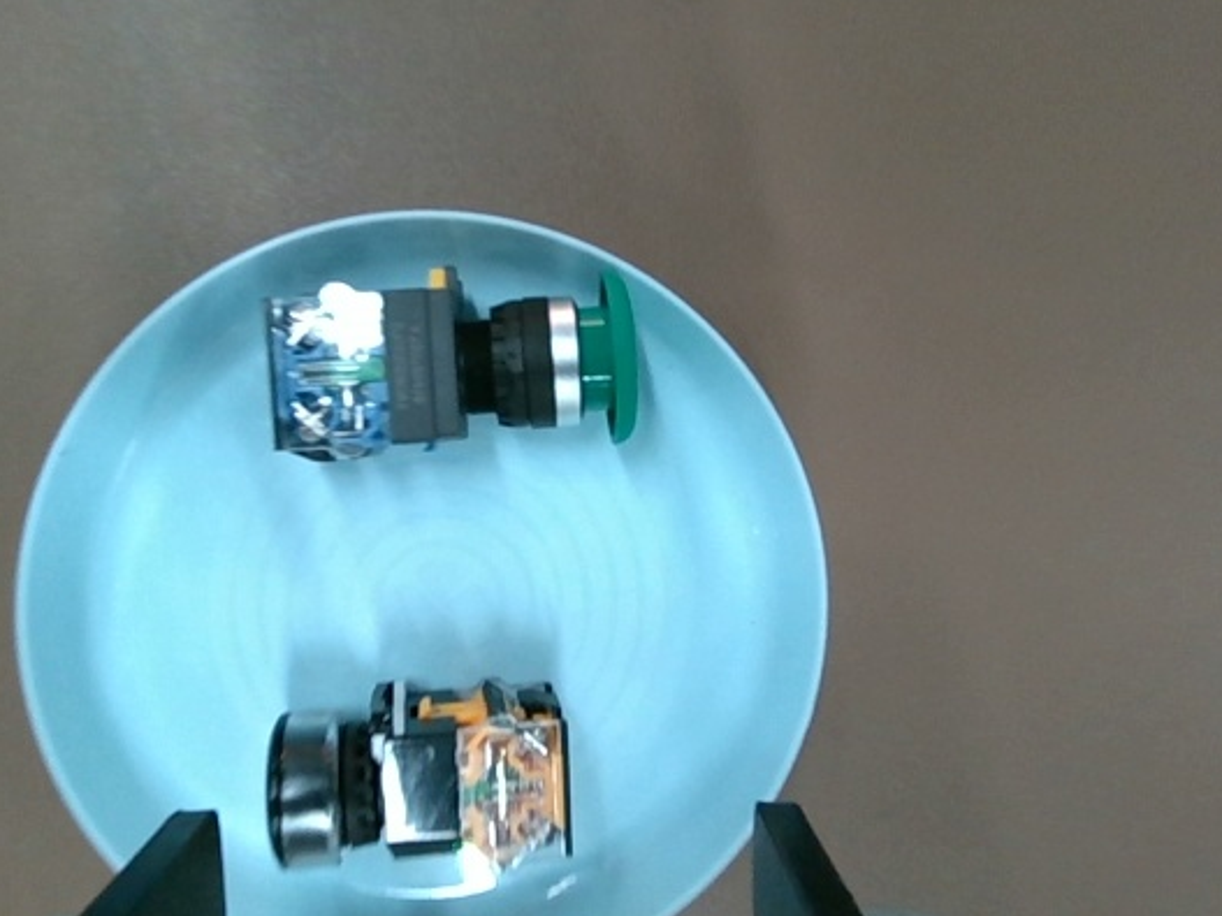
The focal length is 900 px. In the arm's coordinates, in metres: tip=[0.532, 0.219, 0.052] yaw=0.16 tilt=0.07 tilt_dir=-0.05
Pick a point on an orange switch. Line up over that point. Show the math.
Orange switch: at (441, 771)
Where the gripper would land: (493, 751)
Gap right in the image ≈ -0.012 m
Gap up in the image ≈ -0.004 m
Image right, in the arm's axes = (cos(yaw), sin(yaw)) = (cos(0.16), sin(0.16)) = (0.987, 0.159)
Image up, in the arm's axes = (-sin(yaw), cos(yaw)) = (-0.159, 0.987)
Move = gap right × image right + gap up × image up = -0.012 × (0.987, 0.159) + (-0.004) × (-0.159, 0.987) = (-0.011, -0.006) m
Goal = tip + move = (0.532, 0.219) + (-0.011, -0.006) = (0.521, 0.213) m
Length of the move = √((-0.011)² + (-0.006)²) = 0.013 m
Already lined up (within 0.02 m)? 0.013 < 0.02, so yes
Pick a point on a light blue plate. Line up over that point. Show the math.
Light blue plate: at (184, 615)
Where the gripper would land: (493, 751)
Gap right in the image ≈ -0.075 m
Gap up in the image ≈ 0.026 m
Image right, in the arm's axes = (cos(yaw), sin(yaw)) = (cos(0.16), sin(0.16)) = (0.987, 0.159)
Image up, in the arm's axes = (-sin(yaw), cos(yaw)) = (-0.159, 0.987)
Move = gap right × image right + gap up × image up = -0.075 × (0.987, 0.159) + 0.026 × (-0.159, 0.987) = (-0.078, 0.014) m
Goal = tip + move = (0.532, 0.219) + (-0.078, 0.014) = (0.454, 0.233) m
Length of the move = √((-0.078)² + 0.014²) = 0.079 m
Already lined up (within 0.02 m)? 0.079 ≥ 0.02, so no
